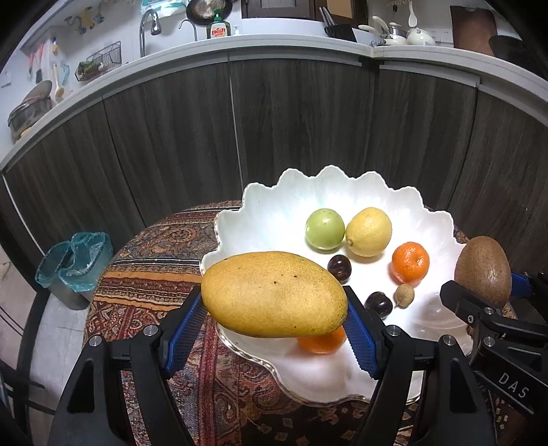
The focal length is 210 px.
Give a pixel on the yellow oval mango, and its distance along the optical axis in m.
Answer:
[274, 294], 0.093 m

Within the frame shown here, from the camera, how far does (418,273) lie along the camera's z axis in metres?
0.182

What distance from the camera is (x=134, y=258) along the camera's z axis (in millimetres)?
256

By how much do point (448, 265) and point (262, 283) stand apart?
0.736 feet

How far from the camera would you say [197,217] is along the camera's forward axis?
0.324 metres

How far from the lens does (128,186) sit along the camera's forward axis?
1.964 feet

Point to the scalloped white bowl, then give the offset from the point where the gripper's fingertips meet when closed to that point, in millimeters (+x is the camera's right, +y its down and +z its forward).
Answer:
(267, 202), offset (-5, -71, 130)

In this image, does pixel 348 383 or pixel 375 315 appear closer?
pixel 375 315

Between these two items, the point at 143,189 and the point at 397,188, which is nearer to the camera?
the point at 397,188

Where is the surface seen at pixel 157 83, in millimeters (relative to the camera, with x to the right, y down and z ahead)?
(-322, -415, 415)

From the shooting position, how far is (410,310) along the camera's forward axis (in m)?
0.181

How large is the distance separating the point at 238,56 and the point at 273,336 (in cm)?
62.2

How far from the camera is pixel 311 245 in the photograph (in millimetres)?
258

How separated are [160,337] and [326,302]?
0.074 m

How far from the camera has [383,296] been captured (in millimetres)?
172

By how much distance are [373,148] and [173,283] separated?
0.688 metres

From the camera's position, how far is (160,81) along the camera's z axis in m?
0.414

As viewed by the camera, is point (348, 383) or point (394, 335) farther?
point (348, 383)

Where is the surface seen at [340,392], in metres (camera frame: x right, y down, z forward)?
(0.044, 0.102, 0.101)
